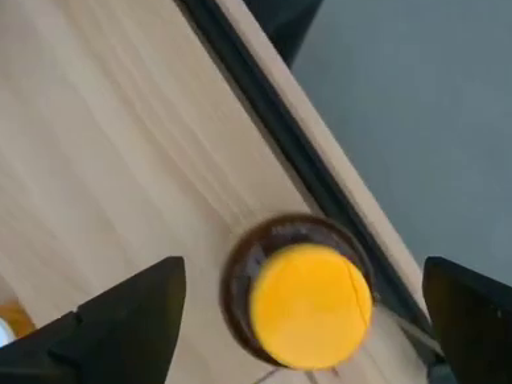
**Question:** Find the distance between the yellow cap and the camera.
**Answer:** 16.5 cm

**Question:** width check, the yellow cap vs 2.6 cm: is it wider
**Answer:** Yes

